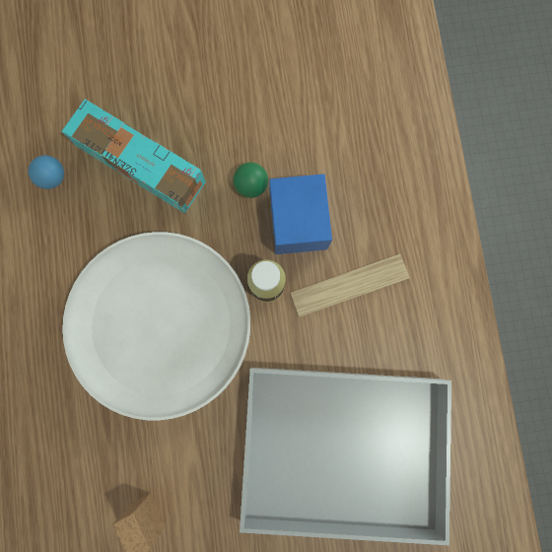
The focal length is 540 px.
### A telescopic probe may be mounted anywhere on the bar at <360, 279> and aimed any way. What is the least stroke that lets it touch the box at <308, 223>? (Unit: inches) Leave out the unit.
1.4

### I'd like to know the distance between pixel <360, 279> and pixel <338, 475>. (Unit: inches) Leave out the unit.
9.1

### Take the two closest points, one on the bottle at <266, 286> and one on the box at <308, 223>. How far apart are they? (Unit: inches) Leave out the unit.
0.7

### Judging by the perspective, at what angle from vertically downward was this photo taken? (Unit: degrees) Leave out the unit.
8

